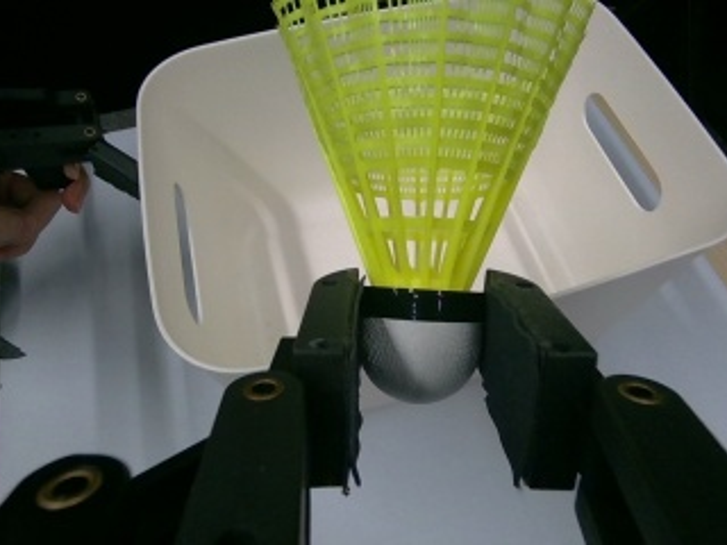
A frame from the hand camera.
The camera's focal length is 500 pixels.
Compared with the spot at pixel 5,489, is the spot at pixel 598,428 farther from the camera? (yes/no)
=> no
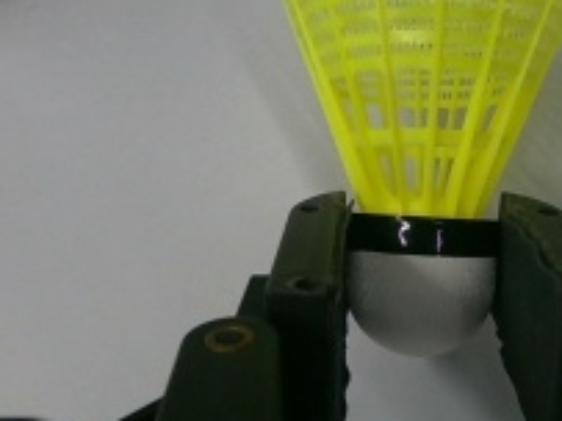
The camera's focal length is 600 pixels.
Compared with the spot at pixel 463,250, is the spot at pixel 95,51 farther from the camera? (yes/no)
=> yes
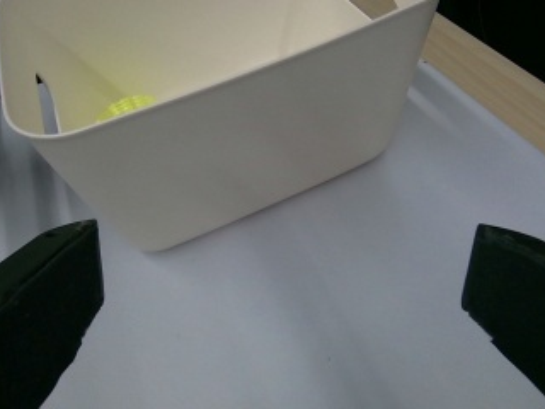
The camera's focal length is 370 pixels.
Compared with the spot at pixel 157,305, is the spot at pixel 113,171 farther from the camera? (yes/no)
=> no
